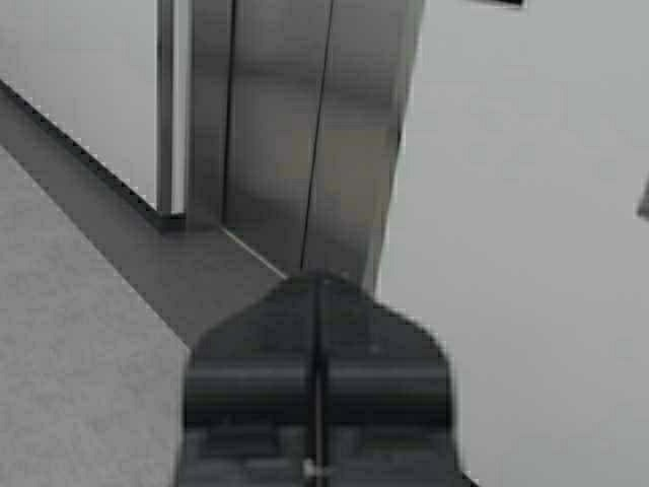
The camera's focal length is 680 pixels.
> Depth estimate for the surface at x=523, y=376, please. Measure in meters. Tell me briefly.
Depth: 1.43m.
> Is the surface at x=517, y=277 set back farther from the camera than the surface at x=101, y=158? (Y/N)
N.
> Distance between the surface at x=258, y=278 and the surface at x=101, y=158 please
Measure in meters. Tell me briefly.
Estimated: 1.04m.
> Which is closer to the camera if you compare the surface at x=30, y=299 and the surface at x=177, y=170? Tell me briefly.
It's the surface at x=30, y=299.
> What's the straight distance from the surface at x=523, y=376 over to the surface at x=517, y=277? Measure in meters. Tell me briefly.
I get 0.21m.
> what is distance of the surface at x=258, y=278 to the camera
Measure in meters. Tell me briefly.
It's roughly 2.48m from the lens.
